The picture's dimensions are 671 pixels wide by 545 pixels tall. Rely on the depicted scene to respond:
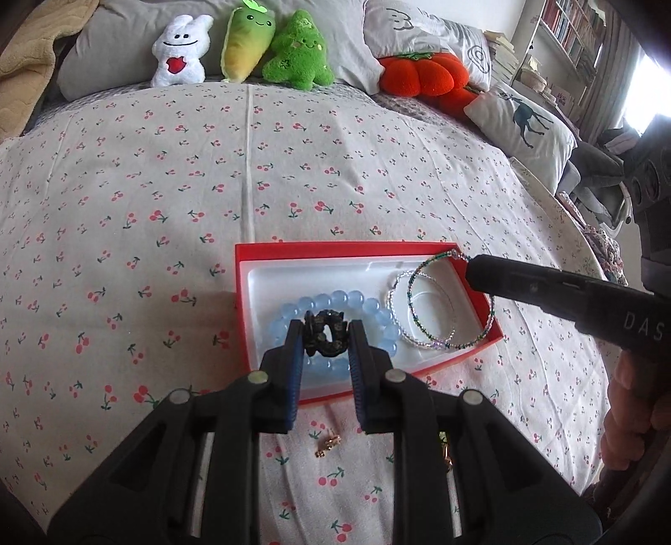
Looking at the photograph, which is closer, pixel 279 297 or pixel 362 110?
pixel 279 297

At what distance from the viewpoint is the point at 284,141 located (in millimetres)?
298

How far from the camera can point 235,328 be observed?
165 mm

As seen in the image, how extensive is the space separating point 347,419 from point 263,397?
0.10 meters

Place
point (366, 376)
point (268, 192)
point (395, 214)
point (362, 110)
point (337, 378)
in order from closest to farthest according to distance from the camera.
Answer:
point (366, 376) < point (337, 378) < point (268, 192) < point (395, 214) < point (362, 110)

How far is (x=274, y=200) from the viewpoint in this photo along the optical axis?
23.9 centimetres

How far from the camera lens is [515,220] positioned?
1.284 ft

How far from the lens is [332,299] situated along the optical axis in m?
0.15

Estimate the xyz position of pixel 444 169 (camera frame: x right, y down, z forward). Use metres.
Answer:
(0.207, -0.163, 0.389)

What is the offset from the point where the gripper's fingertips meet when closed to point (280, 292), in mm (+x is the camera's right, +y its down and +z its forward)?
(-26, -18, 22)

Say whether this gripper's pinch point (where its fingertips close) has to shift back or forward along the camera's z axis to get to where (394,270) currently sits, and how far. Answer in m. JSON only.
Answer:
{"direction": "forward", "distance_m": 0.059}

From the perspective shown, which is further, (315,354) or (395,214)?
(395,214)

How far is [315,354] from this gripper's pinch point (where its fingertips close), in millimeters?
15

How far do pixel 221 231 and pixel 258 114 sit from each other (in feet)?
0.65

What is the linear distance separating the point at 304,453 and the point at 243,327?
91 millimetres

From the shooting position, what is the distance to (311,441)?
0.13 metres

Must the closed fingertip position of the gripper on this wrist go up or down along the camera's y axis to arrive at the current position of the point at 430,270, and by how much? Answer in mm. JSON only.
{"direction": "up", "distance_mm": 30}

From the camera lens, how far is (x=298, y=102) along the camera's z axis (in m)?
0.33

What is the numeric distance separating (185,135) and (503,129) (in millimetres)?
829

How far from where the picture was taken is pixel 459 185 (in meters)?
0.39

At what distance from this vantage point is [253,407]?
6.6cm

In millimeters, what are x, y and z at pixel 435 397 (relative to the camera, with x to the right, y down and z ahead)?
(36, 43, 71)

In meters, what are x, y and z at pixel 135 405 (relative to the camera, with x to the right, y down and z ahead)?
(-0.116, 0.086, 0.109)

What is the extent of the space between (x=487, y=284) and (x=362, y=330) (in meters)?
0.07

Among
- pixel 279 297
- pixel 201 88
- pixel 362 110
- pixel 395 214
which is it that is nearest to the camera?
pixel 279 297

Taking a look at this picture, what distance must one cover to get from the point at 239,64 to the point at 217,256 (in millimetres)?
437

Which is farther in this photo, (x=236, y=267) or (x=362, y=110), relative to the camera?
(x=362, y=110)
